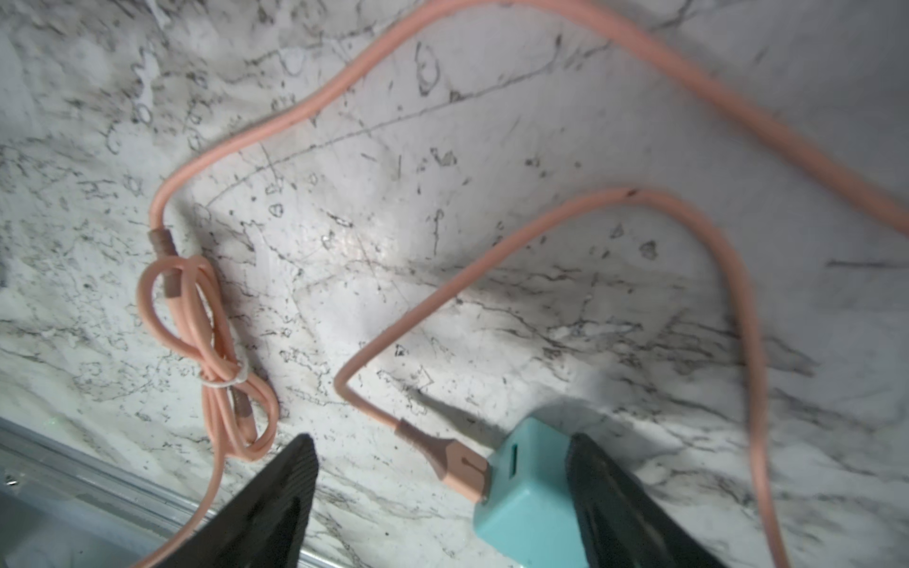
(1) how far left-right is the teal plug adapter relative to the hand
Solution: 26 millimeters to the right
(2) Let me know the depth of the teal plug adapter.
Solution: 102 millimeters
